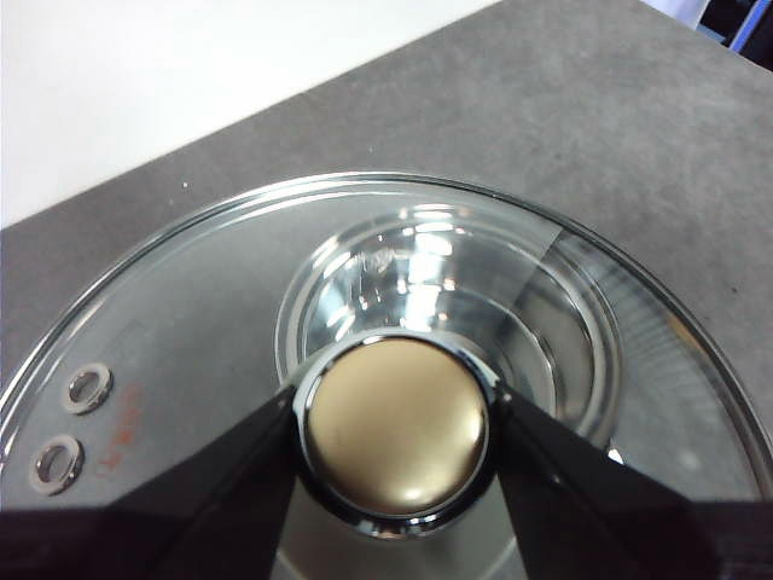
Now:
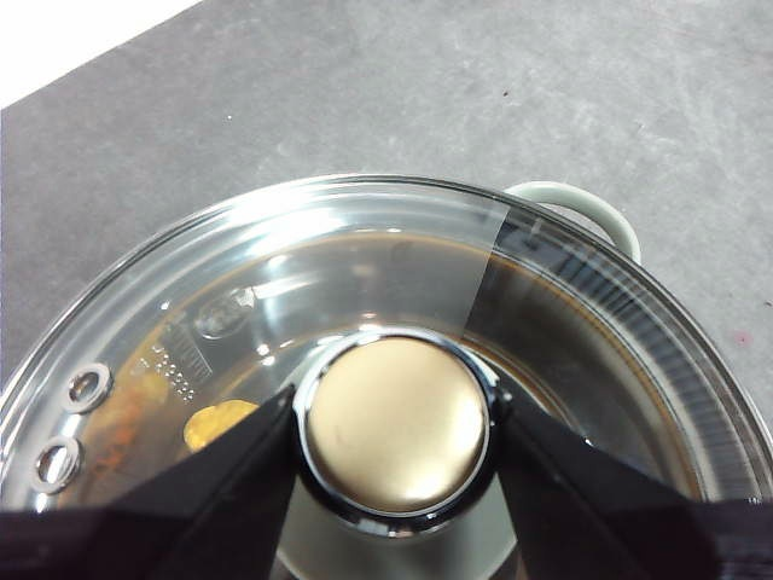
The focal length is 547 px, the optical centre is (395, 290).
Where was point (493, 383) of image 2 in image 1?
on the gripper
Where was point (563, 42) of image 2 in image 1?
[607, 125]
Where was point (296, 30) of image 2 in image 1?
[420, 95]
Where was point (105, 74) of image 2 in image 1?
[294, 111]
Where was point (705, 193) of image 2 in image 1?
[684, 243]
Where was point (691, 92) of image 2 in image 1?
[693, 172]
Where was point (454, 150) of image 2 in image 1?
[515, 190]
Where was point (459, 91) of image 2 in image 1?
[525, 150]
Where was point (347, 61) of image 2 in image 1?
[452, 120]
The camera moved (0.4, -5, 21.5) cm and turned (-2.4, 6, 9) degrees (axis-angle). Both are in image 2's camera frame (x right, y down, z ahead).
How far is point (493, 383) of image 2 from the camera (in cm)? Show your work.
In image 1: it moves with the camera, so can't triangulate
Estimated depth ≈ 12.2 cm
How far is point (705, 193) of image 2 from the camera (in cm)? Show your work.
In image 1: (684, 243)
Lens distortion: small
Without the rotation = (684, 243) rotated by (2.4, -6, -9) degrees = (604, 184)
Disparity in x = 604 - 705 = -101 px
Pixels from centre = 604 - 395 = 209 px
Depth = (focal length · move right - pixels from centre · move ahead) / disparity = (547 · 0.4 - 209 · 21.5) / (-101) = (218.8 - 4493.5) / (-101) = -4274.7 / (-101) = 42.3 cm
